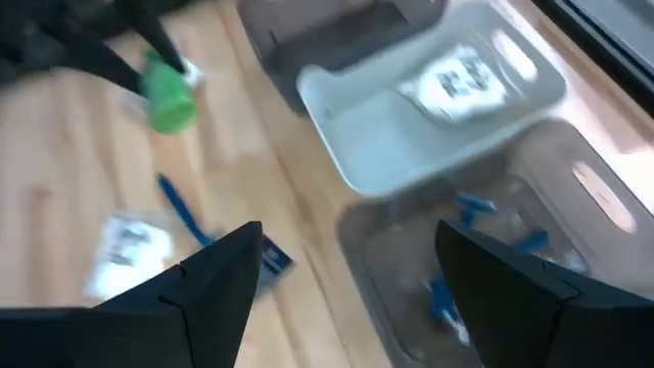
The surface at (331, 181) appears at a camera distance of 35 cm.
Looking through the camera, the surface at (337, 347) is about 29 cm away.
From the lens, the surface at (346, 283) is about 31 cm away.
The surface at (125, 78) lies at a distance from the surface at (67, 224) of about 22 cm.
